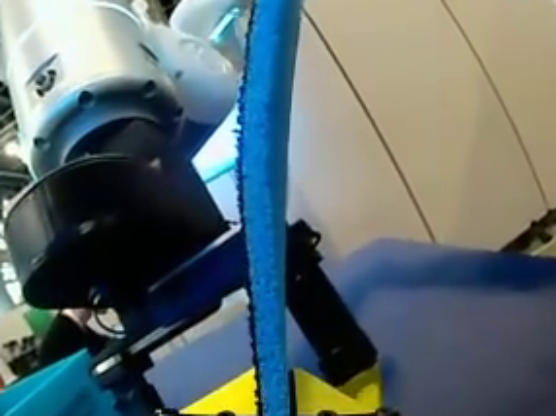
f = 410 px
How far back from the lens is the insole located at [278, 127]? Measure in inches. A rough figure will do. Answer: 3 inches
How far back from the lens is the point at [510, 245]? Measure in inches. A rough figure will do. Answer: 86 inches
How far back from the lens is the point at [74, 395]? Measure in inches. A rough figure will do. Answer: 21 inches
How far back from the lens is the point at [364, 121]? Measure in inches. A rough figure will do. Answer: 85 inches
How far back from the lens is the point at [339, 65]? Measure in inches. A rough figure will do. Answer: 84 inches
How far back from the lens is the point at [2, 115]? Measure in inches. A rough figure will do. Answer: 234 inches
